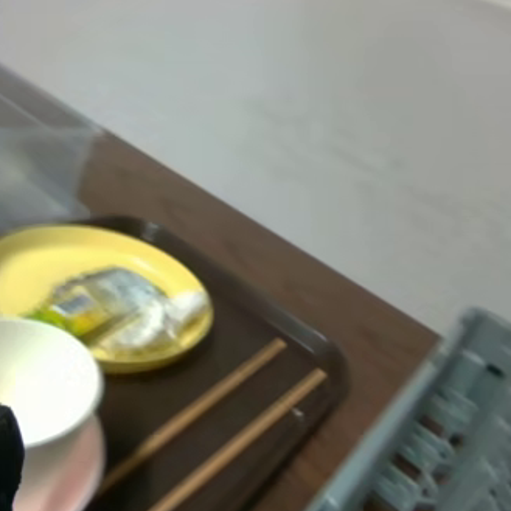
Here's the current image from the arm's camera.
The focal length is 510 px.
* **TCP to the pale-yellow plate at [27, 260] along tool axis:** 12 inches
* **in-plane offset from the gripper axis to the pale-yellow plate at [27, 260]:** Left by 8 inches, then down by 4 inches
